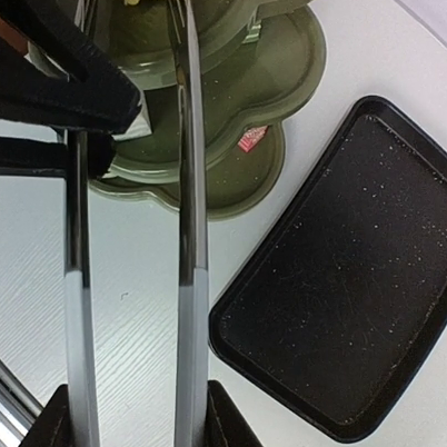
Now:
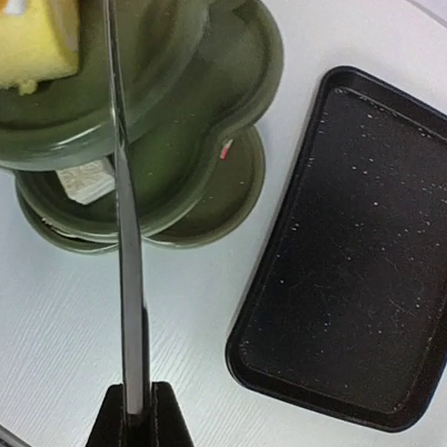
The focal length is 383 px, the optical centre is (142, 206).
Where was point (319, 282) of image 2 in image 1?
[307, 281]
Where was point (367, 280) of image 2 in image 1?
[350, 293]
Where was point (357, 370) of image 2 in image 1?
[320, 373]
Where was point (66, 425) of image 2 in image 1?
[43, 352]
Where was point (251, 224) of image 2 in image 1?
[258, 213]
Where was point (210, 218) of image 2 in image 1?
[225, 196]
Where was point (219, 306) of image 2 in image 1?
[212, 277]
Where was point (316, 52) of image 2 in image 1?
[357, 78]
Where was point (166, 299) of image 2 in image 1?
[166, 258]
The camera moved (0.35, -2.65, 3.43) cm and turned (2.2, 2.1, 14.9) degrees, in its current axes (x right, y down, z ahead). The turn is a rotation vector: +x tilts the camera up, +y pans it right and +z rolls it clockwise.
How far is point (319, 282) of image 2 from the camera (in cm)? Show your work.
Match in image 1: (307, 281)
Lens distortion: too large to triangulate
Estimated depth ~ 34.2 cm
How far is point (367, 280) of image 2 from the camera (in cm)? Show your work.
Match in image 1: (350, 293)
Lens distortion: too large to triangulate
Estimated depth ~ 33.6 cm
